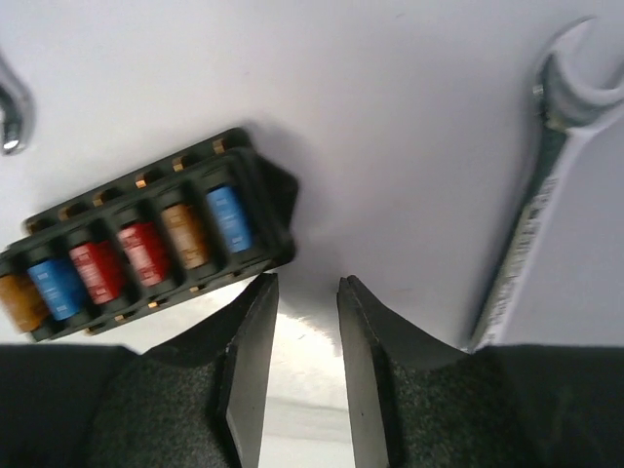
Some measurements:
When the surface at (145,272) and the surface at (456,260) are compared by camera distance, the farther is the surface at (456,260).
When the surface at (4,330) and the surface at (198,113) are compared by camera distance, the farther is the surface at (4,330).
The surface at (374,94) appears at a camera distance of 135 millimetres.
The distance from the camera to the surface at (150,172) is 137 millimetres.
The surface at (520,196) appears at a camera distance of 142 millimetres.
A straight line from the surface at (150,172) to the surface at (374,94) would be 85 millimetres long.
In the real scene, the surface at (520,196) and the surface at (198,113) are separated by 123 millimetres, point to point.
